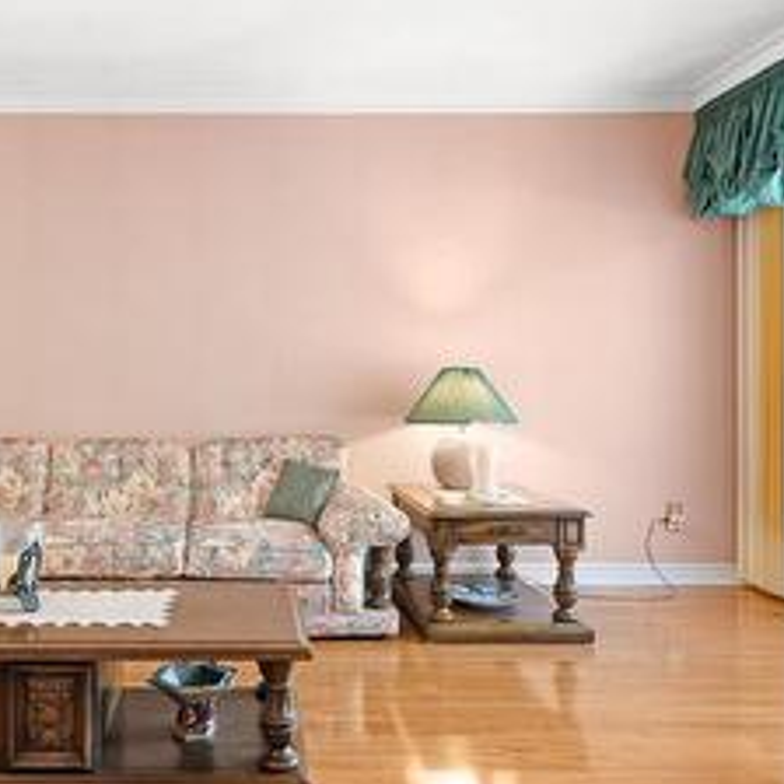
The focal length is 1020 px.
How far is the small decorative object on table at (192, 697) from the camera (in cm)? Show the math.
Opposite edges: (148, 681), (234, 681)
Actual size ≈ 25.3 cm
Apparent size = 234 − 148 = 86 px
Distance from the camera = focal length × actual size / apparent size = 1020 × 25.3 / 86 = 300.1 cm
